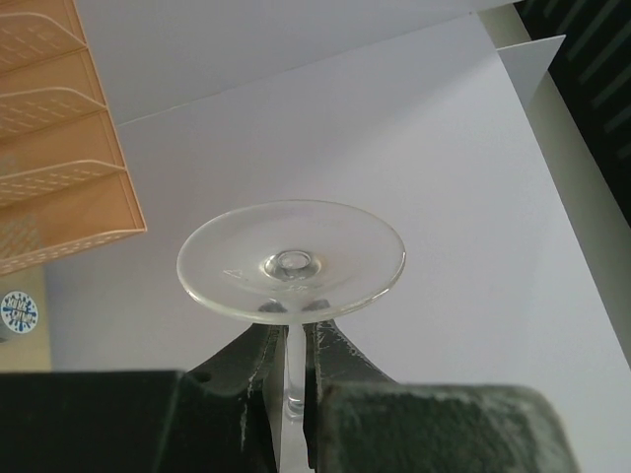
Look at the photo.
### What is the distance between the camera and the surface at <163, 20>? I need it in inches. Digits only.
23.4

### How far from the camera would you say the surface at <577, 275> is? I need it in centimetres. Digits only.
64.8

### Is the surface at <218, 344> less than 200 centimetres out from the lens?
yes

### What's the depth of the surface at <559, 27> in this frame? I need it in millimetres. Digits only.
2016

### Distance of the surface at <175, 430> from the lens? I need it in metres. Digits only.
0.034

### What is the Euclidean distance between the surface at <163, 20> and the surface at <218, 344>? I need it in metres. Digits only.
0.530

